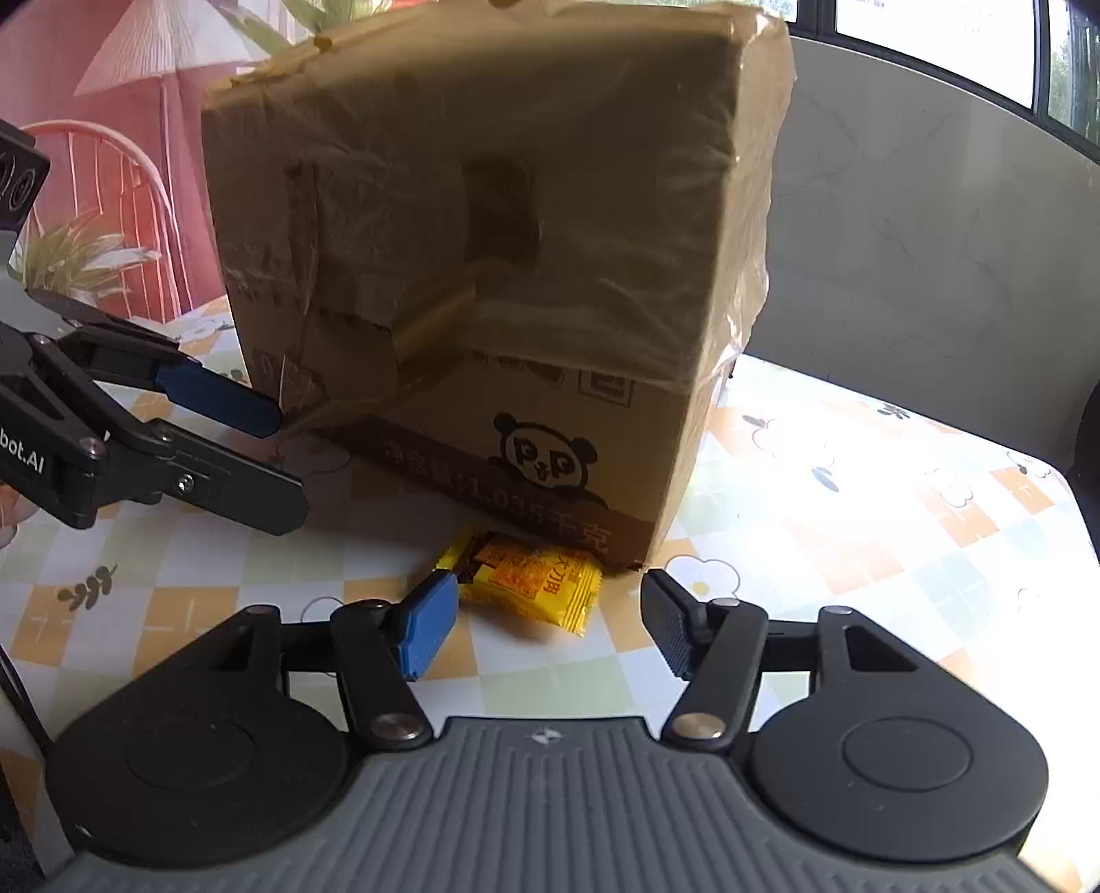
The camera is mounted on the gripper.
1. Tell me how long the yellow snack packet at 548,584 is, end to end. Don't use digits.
Seven centimetres.
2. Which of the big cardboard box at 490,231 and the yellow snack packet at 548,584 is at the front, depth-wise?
The big cardboard box.
